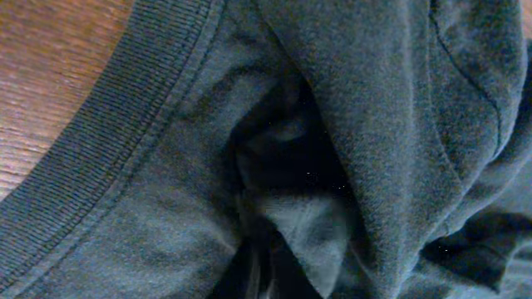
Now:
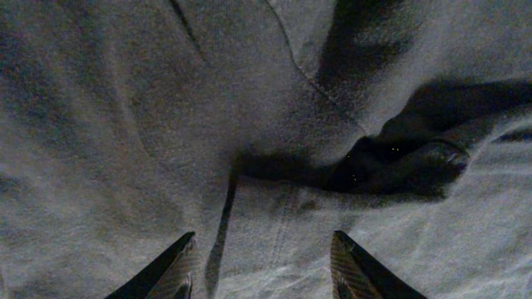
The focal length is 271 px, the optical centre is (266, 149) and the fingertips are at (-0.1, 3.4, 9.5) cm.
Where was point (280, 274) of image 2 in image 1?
out of view
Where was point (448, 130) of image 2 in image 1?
[485, 241]
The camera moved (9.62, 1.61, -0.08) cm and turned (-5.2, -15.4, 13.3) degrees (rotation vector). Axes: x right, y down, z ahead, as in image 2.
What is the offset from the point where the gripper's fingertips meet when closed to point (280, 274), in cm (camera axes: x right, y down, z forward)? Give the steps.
Match in image 1: out of view, so can't triangulate
Depth ≈ 13.1 cm
Right of the camera = (x - centre x) × depth / focal length = (280 - 266) × 13.1 / 271 = 0.7 cm
Down from the camera = (y - centre y) × depth / focal length = (274 - 149) × 13.1 / 271 = 6.0 cm
Offset = (right, down, depth) - fingertips = (0.7, 6.0, 13.1) - (-0.1, 3.4, 9.5) = (0.8, 2.6, 3.6) cm
Between the fingers? no
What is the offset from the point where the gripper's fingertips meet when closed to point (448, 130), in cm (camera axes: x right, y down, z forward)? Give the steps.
Match in image 1: (485, 241)
Lens distortion: small
With the camera's turn undone = (485, 241) rotated by (5.2, 15.4, -13.3) degrees = (656, 162)
Shift in x = 656 - 448 = 208 px
Pixels from centre = 656 - 266 = 390 px
Depth = (focal length × move right - pixels from centre × move ahead) / shift = (271 × 9.62 - 390 × (-0.08)) / 208 = (2607.02 - (-31.2)) / 208 = 2638.22 / 208 = 12.7 cm
Right of the camera = (x - centre x) × depth / focal length = (448 - 266) × 12.7 / 271 = 8.5 cm
Down from the camera = (y - centre y) × depth / focal length = (130 - 149) × 12.7 / 271 = -0.9 cm
Offset = (right, down, depth) - fingertips = (8.5, -0.9, 12.7) - (-0.1, 3.4, 9.5) = (8.6, -4.3, 3.2) cm
Between the fingers? no
